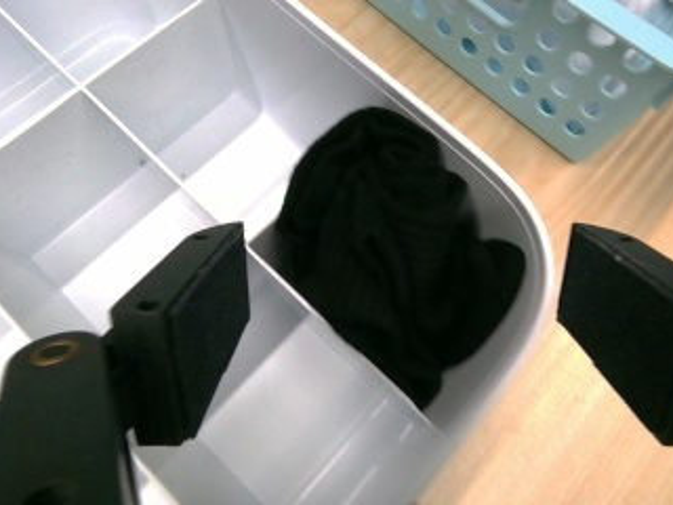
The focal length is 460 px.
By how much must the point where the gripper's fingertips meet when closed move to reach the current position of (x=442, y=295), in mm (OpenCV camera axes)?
(14, 11, 31)

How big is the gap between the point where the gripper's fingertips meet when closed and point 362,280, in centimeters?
2.2

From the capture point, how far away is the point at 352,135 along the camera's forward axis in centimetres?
13.9

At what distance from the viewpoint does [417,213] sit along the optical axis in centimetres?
12.5

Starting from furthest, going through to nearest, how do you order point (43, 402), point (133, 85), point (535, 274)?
1. point (133, 85)
2. point (535, 274)
3. point (43, 402)

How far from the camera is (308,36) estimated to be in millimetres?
146

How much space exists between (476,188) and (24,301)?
149mm

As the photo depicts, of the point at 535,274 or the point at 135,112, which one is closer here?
the point at 535,274

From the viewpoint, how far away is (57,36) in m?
0.221

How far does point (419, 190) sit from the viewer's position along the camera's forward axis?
0.129 meters

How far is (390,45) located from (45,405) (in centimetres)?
22.1

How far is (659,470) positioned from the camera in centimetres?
17.4

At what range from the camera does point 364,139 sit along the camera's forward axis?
139 millimetres

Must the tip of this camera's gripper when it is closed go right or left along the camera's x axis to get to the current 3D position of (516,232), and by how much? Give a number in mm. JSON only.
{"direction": "right", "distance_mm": 32}

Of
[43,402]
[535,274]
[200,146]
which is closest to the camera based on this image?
[43,402]

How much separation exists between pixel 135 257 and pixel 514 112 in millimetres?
184

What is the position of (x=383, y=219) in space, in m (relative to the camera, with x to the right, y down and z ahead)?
(0.013, -0.009, 0.123)

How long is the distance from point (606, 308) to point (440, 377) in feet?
0.219

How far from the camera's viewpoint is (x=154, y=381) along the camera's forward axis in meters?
0.072

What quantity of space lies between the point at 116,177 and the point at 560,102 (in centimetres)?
19.2

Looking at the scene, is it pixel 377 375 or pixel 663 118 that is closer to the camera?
pixel 377 375

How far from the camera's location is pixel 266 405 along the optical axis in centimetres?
18.3

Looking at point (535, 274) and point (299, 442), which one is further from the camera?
point (299, 442)

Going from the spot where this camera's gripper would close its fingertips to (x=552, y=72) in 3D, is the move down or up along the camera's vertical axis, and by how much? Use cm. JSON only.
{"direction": "up", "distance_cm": 7.5}

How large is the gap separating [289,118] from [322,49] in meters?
0.061

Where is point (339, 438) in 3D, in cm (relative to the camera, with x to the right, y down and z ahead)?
(0.2, 7.3, 17.9)

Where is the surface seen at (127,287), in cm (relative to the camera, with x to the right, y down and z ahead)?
(-8.6, 1.4, 19.6)
